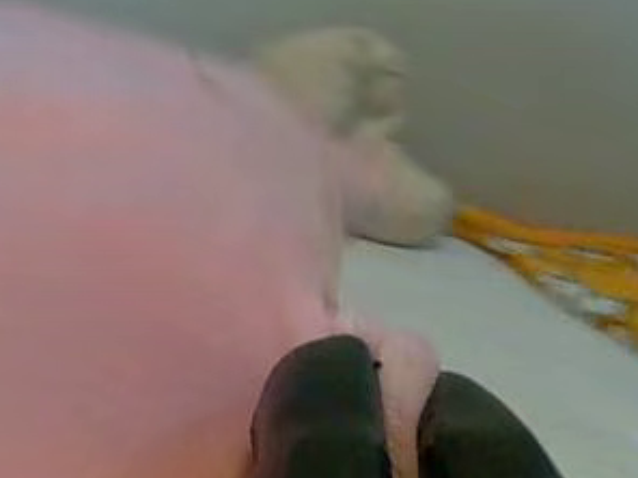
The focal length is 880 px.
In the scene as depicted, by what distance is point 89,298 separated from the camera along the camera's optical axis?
115 millimetres

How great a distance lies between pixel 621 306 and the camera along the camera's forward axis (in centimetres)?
106.2

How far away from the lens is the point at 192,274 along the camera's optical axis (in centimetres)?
12.0

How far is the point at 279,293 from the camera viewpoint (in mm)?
121

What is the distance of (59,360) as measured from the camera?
106 millimetres

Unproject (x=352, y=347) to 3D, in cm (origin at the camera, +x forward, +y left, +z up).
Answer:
(9.1, -0.4, -1.1)

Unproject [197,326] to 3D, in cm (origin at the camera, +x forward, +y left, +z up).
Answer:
(11.3, 1.6, -1.1)

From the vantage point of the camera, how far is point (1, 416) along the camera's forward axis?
0.323 ft

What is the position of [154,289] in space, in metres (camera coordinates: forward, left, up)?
(0.117, 0.022, -0.007)

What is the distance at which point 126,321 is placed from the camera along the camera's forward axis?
0.369ft

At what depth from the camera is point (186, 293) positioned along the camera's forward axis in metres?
0.117

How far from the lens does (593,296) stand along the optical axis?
1.089m
